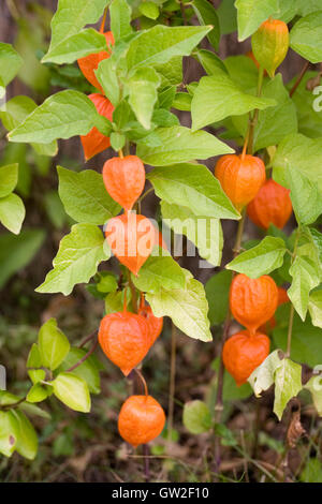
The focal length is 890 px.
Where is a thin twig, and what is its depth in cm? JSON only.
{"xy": [299, 77], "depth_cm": 91.6}
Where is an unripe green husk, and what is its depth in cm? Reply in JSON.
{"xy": [271, 44], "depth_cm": 80.2}
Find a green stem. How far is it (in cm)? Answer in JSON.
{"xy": [292, 307], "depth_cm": 87.0}
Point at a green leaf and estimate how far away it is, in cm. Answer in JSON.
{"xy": [60, 119], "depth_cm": 74.7}
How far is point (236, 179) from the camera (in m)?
0.82
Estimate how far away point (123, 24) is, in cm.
74.1
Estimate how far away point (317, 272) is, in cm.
79.9
